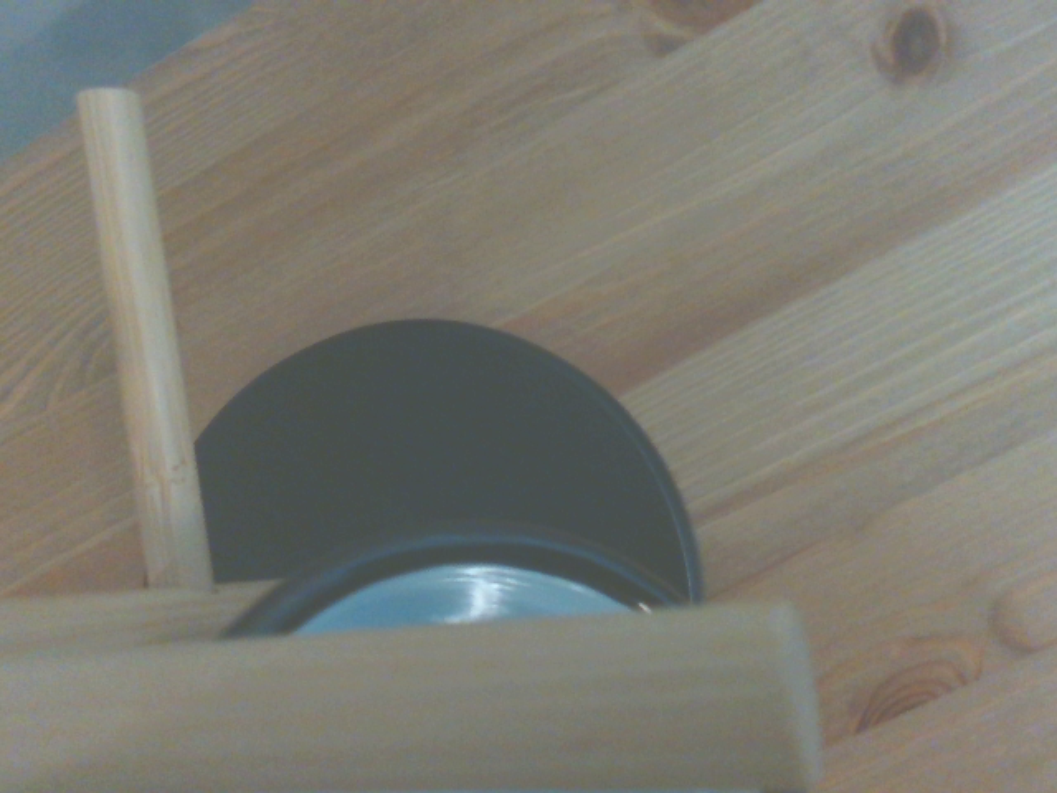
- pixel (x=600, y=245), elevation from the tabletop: 0.0 cm
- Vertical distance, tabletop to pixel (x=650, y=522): 1.6 cm
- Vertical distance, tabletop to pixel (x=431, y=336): 1.7 cm
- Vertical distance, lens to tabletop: 27.0 cm
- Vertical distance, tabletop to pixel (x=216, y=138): 0.0 cm
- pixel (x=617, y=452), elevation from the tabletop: 1.6 cm
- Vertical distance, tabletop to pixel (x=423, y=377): 1.7 cm
